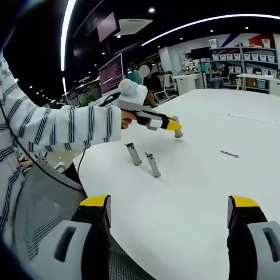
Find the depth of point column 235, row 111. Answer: 43.2 centimeters
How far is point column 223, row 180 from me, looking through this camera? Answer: 20.1 centimeters
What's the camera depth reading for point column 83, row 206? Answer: 11.7 centimeters
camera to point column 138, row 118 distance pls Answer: 30.4 centimeters
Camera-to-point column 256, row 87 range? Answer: 265.9 centimeters
